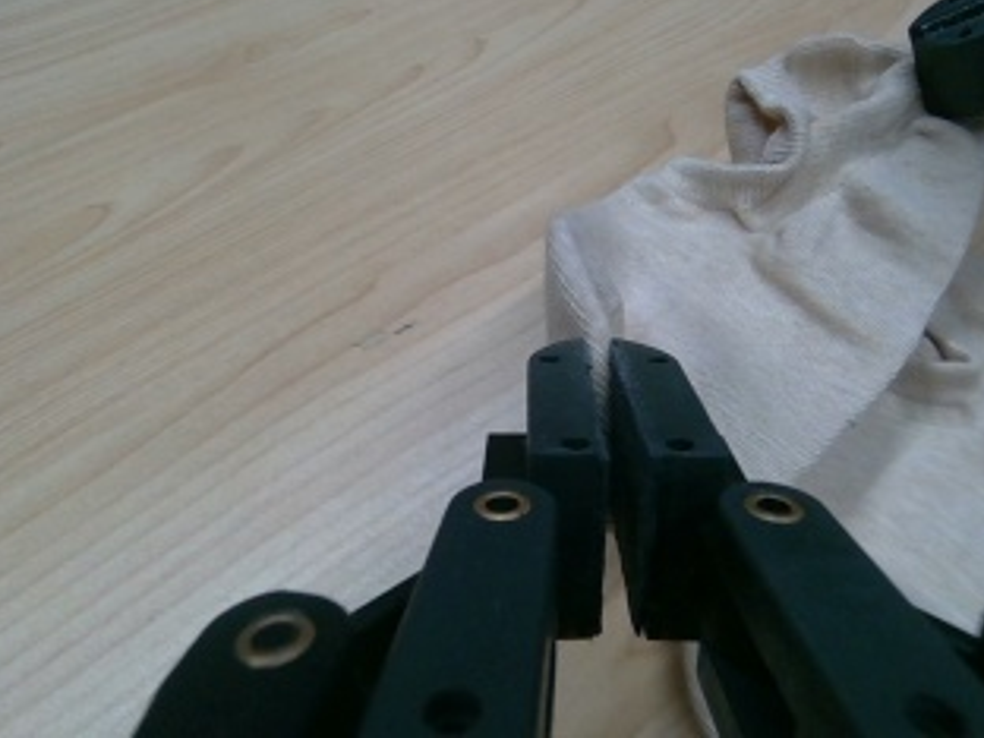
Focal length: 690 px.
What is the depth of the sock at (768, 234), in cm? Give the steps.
Real size: about 7.1 cm
Edges: (689, 161), (903, 358)
Apparent size = sqrt((903 - 689)^2 + (358 - 161)^2) = 291 px
Depth = focal length * real size / apparent size = 690 * 7.1 / 291 = 16.8 cm
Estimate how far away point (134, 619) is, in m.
0.152
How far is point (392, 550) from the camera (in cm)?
16.2
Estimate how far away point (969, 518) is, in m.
0.164
